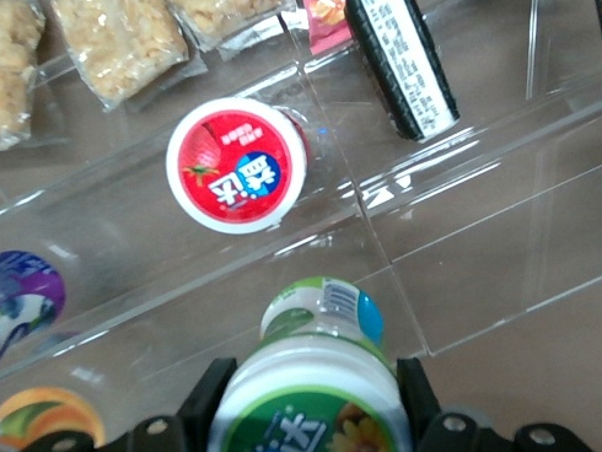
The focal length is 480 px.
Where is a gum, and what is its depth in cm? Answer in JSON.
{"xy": [310, 426], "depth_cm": 11.8}
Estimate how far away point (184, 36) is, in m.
0.30
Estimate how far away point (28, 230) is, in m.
0.36
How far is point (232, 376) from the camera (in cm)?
13.0
